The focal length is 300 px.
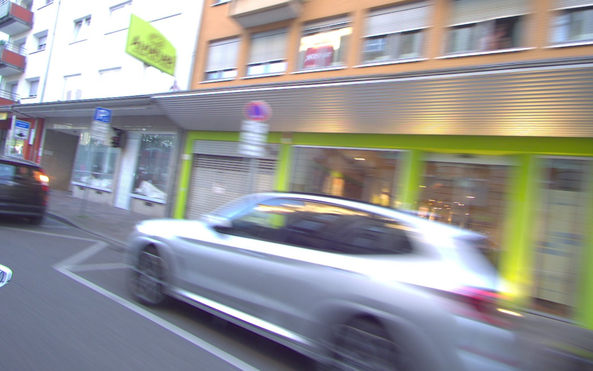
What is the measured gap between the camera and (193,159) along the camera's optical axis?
1094 cm

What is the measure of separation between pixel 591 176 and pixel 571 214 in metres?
0.90

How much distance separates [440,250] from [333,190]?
8.43 metres

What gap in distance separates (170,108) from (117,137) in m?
4.77

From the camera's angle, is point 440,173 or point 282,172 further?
point 440,173

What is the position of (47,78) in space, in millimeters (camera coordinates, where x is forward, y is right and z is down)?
(17425, -14298, -6323)

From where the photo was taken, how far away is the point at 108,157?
16.5m

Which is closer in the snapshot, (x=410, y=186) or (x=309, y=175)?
(x=410, y=186)

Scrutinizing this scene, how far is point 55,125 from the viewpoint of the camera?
16.7 m

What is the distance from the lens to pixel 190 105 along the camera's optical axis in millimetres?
9258

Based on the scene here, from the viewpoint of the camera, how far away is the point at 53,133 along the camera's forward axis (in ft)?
56.4

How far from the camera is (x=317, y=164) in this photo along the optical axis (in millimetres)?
9642

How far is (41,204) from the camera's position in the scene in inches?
293

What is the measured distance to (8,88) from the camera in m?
21.1

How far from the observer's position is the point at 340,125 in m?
7.53

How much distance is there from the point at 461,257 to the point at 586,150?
523 centimetres

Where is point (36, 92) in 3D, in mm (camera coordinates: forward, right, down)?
(18975, -16282, -6071)

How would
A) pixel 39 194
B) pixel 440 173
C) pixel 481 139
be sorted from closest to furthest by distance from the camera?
pixel 481 139
pixel 39 194
pixel 440 173

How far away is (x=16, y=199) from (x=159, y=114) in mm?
6102

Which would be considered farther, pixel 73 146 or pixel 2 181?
pixel 73 146

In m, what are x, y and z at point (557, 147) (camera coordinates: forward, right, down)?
(5.74, 4.88, -0.83)

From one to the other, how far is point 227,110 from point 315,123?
8.92 ft

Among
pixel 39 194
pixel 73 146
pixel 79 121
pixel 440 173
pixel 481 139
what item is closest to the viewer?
pixel 481 139
